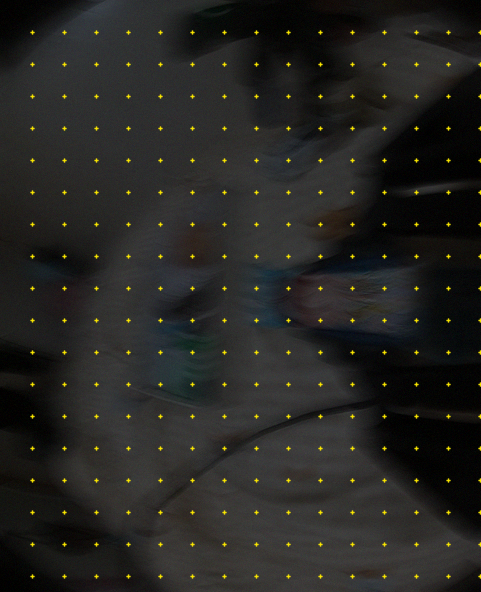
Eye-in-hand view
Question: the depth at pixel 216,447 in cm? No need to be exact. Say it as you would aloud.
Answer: Nineteen centimetres.

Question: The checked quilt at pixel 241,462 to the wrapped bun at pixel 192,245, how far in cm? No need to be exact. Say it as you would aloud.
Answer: Twenty-four centimetres.

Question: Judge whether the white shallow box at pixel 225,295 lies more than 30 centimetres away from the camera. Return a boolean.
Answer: False

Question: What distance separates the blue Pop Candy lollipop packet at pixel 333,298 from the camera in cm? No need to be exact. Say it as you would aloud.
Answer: Ten centimetres.

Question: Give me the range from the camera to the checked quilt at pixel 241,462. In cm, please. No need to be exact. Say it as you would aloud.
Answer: Fifteen centimetres.

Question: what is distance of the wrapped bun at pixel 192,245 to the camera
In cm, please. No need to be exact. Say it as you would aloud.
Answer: Twenty-seven centimetres.

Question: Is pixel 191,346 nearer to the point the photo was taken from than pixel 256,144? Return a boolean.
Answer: True

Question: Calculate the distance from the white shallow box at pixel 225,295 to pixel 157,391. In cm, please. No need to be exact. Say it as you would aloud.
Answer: Sixteen centimetres.

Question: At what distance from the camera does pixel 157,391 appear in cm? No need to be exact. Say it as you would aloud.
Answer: Twenty-six centimetres.

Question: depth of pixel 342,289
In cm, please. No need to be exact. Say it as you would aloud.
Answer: Ten centimetres.

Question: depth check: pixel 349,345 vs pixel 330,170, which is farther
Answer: Pixel 330,170.

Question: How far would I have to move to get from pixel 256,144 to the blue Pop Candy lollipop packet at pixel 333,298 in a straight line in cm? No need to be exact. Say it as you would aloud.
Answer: Thirty-seven centimetres.

